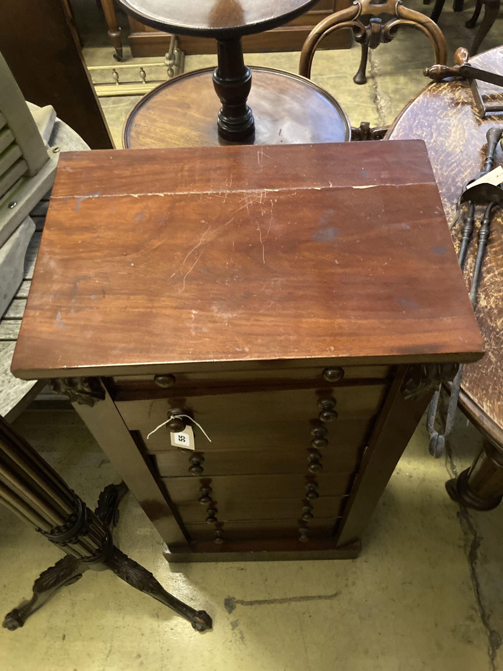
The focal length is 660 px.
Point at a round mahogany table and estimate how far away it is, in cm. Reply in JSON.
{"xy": [267, 99], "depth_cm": 157.6}
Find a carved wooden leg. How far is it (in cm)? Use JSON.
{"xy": [154, 588], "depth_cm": 138.9}
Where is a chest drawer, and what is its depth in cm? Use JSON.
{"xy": [244, 377], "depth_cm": 89.0}
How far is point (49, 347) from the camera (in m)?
0.837
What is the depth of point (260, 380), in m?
0.901
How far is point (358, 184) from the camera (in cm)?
95.5
